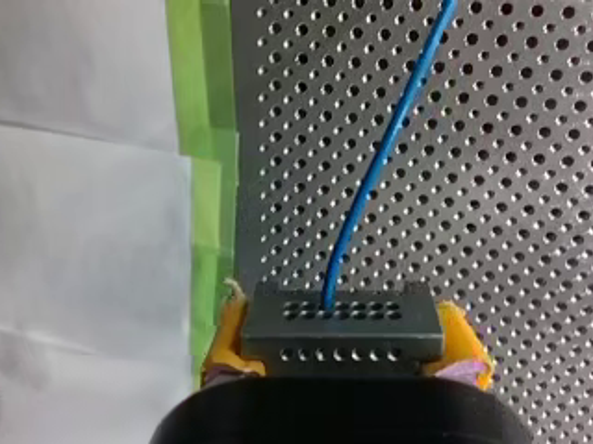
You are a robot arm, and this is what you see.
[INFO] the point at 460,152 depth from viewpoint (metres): 0.42
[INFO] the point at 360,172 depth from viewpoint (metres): 0.44
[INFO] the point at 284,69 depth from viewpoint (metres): 0.43
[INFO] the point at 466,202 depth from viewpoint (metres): 0.43
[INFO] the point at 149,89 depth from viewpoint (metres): 0.46
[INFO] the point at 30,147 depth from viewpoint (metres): 0.51
